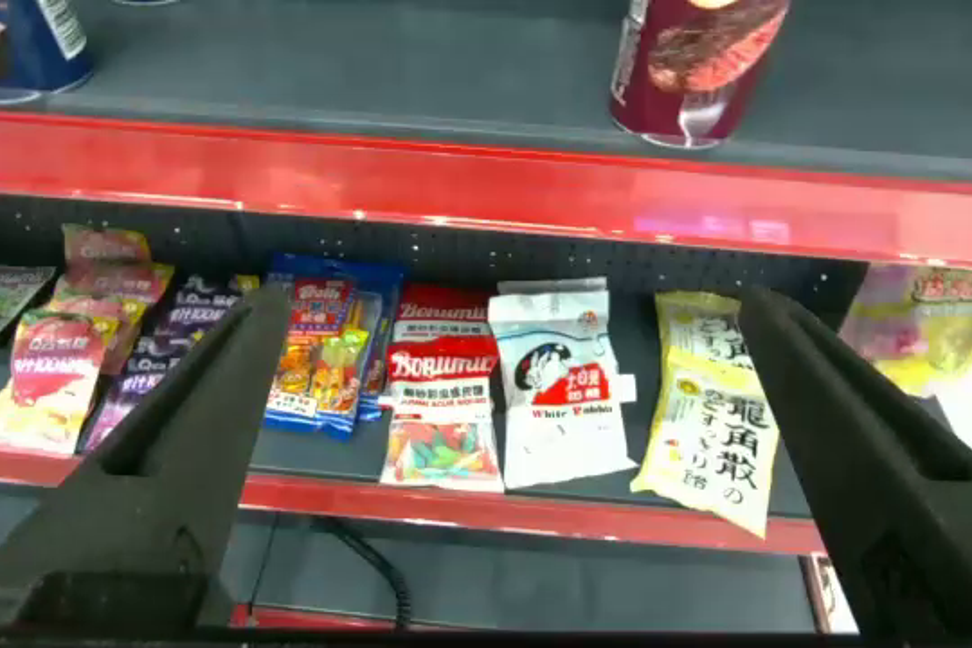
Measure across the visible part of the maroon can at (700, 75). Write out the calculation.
Actual size ≈ 6.1 cm
Edge pixels: (614, 75), (758, 75)
Size in the image = 758 - 614 = 144 px
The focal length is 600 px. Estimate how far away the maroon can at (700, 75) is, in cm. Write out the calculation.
Distance = focal length × actual size / size in the image = 600 × 6.1 / 144 = 25.4 cm
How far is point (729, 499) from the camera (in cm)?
59.2
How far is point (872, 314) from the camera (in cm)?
67.7
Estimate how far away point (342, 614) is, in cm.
90.7
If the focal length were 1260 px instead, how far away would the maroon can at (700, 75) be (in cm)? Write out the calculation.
Distance = focal length × actual size / size in the image = 1260 × 6.1 / 144 = 53.4 cm
